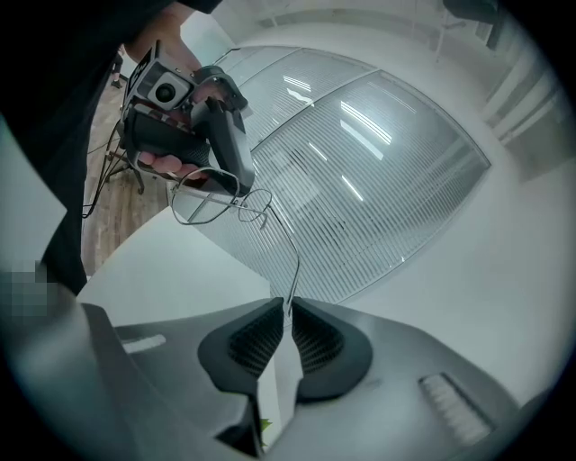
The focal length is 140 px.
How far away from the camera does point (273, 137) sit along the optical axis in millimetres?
780

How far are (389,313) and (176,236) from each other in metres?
0.82

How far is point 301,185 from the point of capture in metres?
0.68

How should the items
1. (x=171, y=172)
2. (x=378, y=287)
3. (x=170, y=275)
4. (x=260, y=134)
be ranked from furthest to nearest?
(x=260, y=134) > (x=378, y=287) > (x=170, y=275) > (x=171, y=172)

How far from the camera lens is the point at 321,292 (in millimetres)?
588

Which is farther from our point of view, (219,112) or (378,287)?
(378,287)

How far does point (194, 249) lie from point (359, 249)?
0.66m

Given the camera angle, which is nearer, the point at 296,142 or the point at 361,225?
the point at 361,225

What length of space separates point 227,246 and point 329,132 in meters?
0.92

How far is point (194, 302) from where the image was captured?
0.35 meters

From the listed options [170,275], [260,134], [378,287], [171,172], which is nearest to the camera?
[171,172]

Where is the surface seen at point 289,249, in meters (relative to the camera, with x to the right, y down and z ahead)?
(0.003, 0.100, 0.674)

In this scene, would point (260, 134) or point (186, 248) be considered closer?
point (186, 248)

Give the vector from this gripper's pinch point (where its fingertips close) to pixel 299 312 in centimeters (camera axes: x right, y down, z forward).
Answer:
(1.4, 0.5, -2.0)

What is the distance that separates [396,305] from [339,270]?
10.71 inches

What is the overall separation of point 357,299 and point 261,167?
2.826 feet

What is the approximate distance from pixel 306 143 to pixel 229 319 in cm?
83.5

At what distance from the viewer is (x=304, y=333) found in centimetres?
8.2

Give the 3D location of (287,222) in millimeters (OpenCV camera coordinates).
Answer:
(-6, -36, 689)

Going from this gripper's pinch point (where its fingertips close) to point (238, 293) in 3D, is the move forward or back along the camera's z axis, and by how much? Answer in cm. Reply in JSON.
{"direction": "forward", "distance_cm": 38.9}

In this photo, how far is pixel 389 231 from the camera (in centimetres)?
51.4

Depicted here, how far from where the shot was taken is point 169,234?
38.5 centimetres

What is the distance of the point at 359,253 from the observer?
1.812ft

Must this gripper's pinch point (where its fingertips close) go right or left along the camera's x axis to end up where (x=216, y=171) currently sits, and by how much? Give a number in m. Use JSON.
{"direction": "left", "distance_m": 0.059}

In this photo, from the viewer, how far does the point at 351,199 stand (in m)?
0.59

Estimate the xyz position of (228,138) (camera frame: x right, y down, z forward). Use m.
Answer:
(-0.055, -0.084, 0.104)

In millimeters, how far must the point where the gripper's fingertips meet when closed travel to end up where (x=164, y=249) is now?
465
